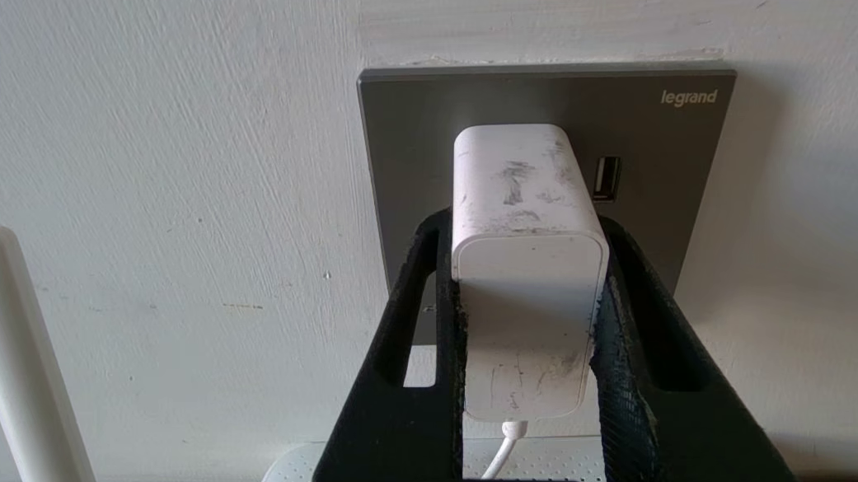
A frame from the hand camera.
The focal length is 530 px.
Estimate the camera-relative 3D coordinates of the dark grey wall socket. Units: centimetres. Axes: x right, y down, z forward. Answer: (4.7, -3.0, 13.7)
Express the location of the white router relative to the camera as a 3D vector in centimetres, with the axes being x right, y down, z forward. Answer: (2.0, 8.5, 21.0)
quick one: x, y, z of the white adapter from the camera in centimetres? axes x right, y down, z forward. Answer: (1.0, 0.5, 10.4)
